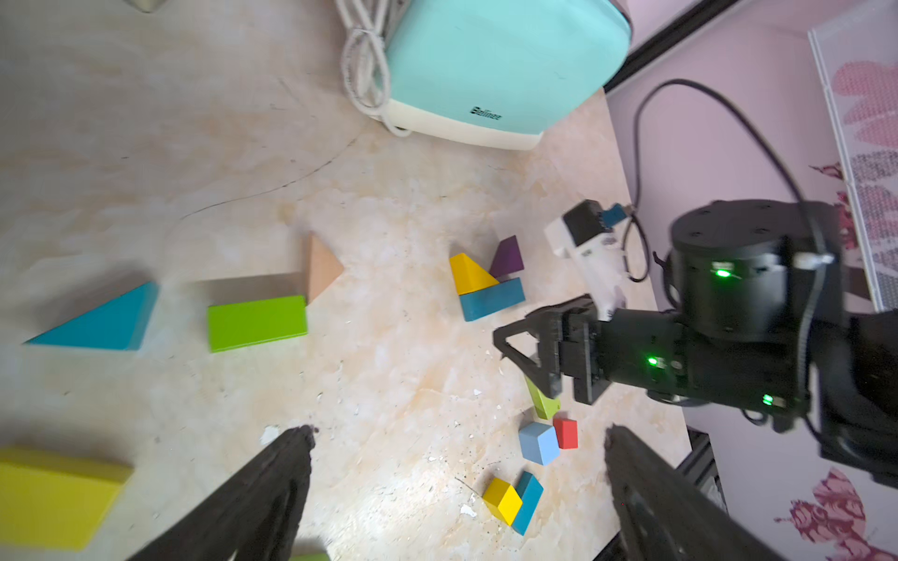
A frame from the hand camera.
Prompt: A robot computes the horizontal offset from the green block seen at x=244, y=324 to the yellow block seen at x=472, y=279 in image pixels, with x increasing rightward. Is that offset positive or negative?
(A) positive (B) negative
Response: A

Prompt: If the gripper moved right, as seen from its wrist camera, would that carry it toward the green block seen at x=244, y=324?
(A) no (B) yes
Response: A

